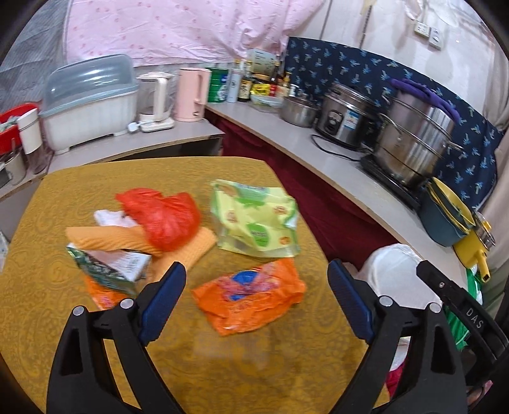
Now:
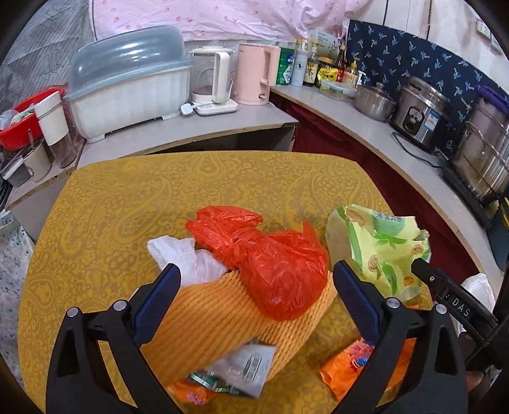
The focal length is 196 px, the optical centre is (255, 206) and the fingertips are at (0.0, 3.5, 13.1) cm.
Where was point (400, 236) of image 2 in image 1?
[264, 201]
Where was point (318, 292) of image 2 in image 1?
[184, 231]
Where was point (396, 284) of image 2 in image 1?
[268, 241]
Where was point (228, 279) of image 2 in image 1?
[136, 228]
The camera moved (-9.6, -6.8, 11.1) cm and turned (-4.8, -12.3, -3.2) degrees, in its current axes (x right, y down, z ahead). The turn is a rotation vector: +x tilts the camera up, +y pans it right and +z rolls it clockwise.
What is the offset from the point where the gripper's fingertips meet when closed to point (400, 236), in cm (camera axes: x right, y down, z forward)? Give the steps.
In image 1: (264, 201)
Lens distortion: too large to triangulate
Depth ≈ 18.5 cm
Right of the camera ≈ 17.4 cm
Down from the camera ≈ 3.6 cm
Offset = (right, down, depth) - fingertips = (17.4, 3.6, 18.5) - (0.0, 3.5, 13.1) = (17.4, 0.1, 5.4) cm
Between the fingers? no
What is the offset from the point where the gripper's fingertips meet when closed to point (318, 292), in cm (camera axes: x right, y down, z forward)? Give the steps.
In image 1: (184, 231)
Lens distortion: too large to triangulate
Depth ≈ 15.1 cm
Right of the camera ≈ 5.4 cm
Down from the camera ≈ 7.4 cm
Offset = (right, down, depth) - fingertips = (5.4, 7.4, 15.1) - (0.0, 3.5, 13.1) = (5.4, 3.9, 2.0) cm
Between the fingers? no
